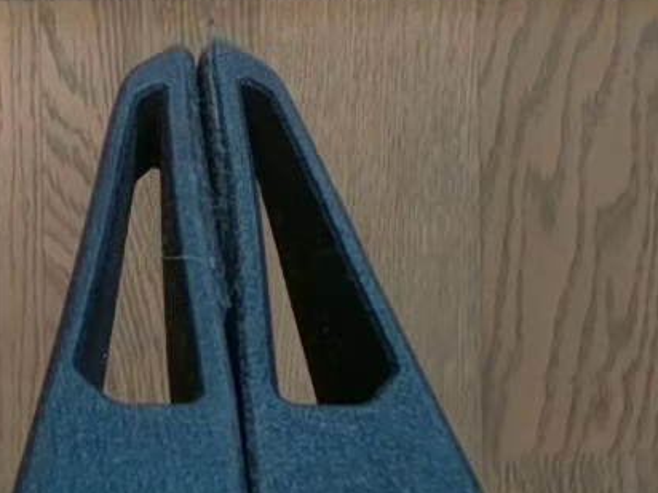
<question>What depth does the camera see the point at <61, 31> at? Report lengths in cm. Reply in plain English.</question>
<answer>The distance between the lens and the point at <61, 31> is 56.2 centimeters.</answer>
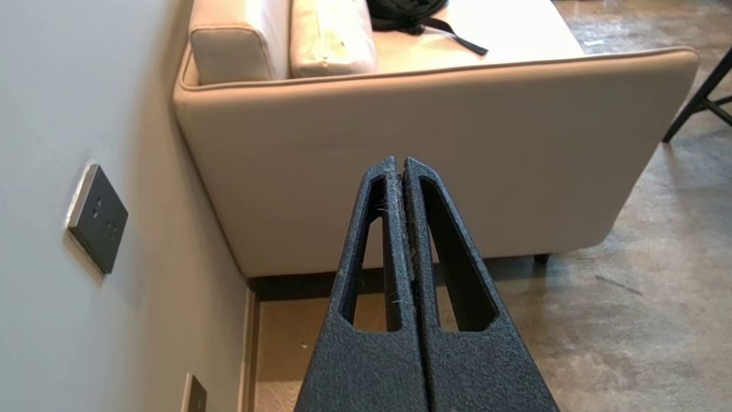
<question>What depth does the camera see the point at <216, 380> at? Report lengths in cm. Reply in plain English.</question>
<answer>The distance between the lens and the point at <216, 380> is 90.1 centimeters.</answer>
